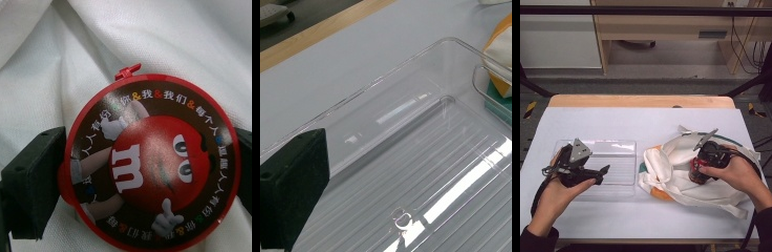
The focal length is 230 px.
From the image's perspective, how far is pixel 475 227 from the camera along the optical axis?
0.586 feet

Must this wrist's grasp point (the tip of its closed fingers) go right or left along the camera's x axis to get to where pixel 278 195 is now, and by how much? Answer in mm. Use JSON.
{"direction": "left", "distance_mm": 47}

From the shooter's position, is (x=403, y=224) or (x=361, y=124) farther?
(x=361, y=124)

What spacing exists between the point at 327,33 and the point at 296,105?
190 mm

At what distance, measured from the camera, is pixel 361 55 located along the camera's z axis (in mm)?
335

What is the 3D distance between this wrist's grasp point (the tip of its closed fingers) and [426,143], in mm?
123

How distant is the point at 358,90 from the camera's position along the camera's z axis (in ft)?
0.96

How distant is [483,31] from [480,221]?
0.26 m

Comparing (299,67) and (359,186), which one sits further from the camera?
(299,67)

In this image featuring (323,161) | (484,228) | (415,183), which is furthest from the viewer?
(415,183)

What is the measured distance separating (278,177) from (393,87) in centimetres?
23.1

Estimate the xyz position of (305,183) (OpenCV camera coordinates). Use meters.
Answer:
(-0.027, 0.020, 0.079)

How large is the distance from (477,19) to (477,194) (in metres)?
0.27

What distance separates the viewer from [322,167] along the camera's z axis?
0.304 ft

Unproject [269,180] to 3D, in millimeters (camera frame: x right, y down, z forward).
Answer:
(-32, 15, 64)

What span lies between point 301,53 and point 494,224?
34.7 centimetres

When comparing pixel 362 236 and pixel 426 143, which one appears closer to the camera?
pixel 362 236

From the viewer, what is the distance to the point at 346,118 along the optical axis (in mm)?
270

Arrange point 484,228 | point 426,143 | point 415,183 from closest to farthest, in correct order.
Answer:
point 484,228 → point 415,183 → point 426,143

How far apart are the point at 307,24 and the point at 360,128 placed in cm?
162.5

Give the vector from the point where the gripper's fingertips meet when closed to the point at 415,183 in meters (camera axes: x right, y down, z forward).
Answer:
(0.010, 0.046, 0.098)

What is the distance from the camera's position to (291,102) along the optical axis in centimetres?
30.4

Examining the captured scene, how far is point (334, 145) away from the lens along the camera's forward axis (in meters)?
0.25

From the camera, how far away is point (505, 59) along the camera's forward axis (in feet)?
0.68

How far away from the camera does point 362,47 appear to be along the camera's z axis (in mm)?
345

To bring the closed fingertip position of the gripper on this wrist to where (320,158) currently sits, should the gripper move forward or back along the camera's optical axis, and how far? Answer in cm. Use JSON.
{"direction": "back", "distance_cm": 2.1}

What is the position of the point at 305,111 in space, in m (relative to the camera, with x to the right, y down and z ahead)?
(-0.100, -0.018, 0.289)
